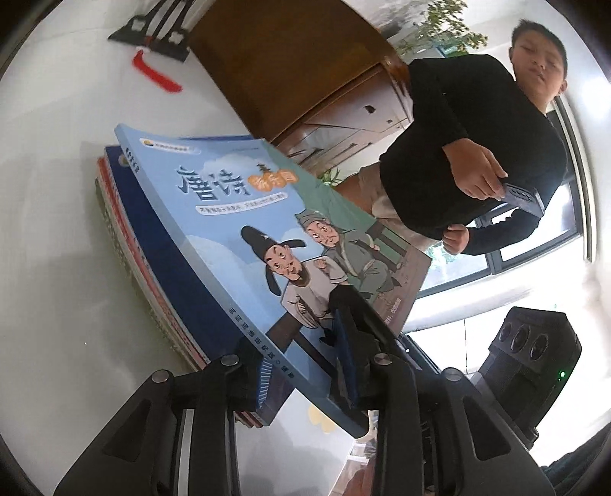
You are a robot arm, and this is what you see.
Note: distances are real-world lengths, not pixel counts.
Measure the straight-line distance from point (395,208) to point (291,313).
Around 58.7 centimetres.
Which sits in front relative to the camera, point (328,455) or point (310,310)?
Point (310,310).
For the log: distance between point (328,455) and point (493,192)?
Around 43.9 centimetres.
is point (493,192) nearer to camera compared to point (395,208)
Yes.
